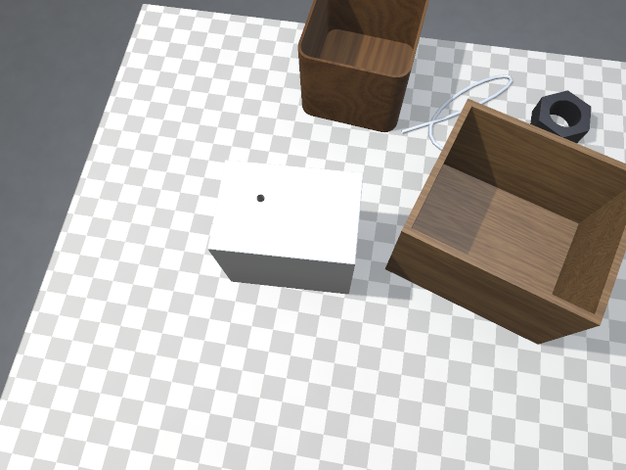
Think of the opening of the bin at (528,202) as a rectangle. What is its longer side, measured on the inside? About 11.0 cm
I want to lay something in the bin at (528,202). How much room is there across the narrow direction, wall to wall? About 9.4 cm
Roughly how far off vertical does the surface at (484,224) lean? About 90°
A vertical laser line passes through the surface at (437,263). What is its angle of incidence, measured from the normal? About 90°
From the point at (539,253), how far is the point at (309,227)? About 18.5 cm
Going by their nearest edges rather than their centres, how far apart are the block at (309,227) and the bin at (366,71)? About 8.1 cm
